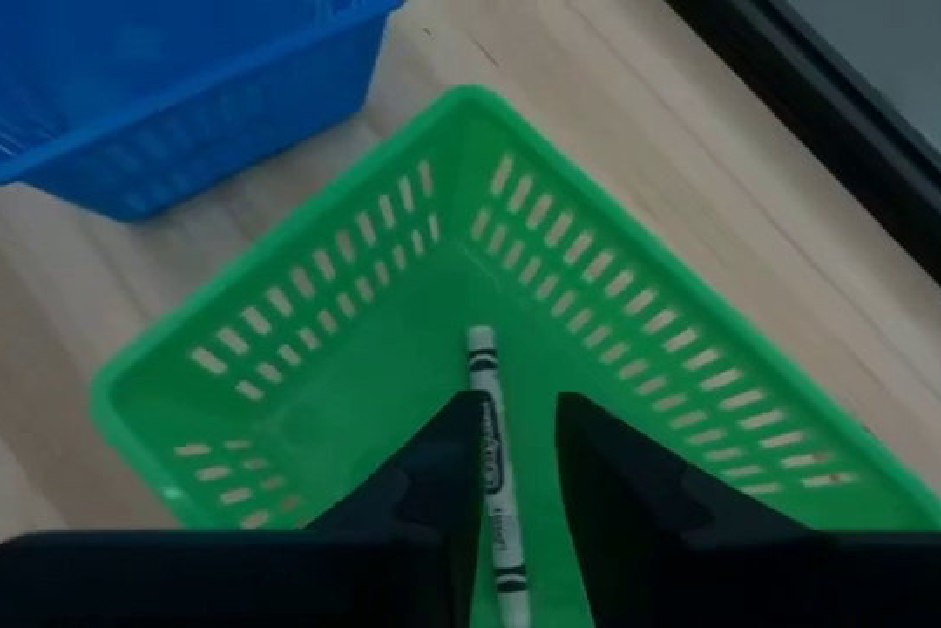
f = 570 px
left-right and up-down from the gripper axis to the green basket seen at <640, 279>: 0.032 metres to the right, 0.015 metres up
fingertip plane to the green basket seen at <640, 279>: 0.040 metres
